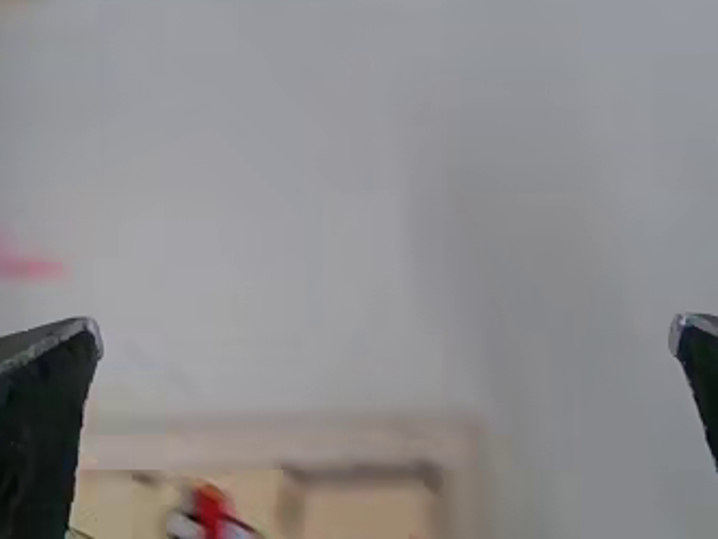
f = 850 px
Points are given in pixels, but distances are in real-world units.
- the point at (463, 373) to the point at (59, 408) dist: 3.9 inches
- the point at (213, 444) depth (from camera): 6.5 inches
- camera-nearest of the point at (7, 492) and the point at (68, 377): the point at (7, 492)
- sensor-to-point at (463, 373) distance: 6.8 inches
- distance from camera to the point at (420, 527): 6.4 inches
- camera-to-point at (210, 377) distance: 6.7 inches
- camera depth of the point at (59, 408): 3.5 inches
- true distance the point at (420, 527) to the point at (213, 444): 1.7 inches
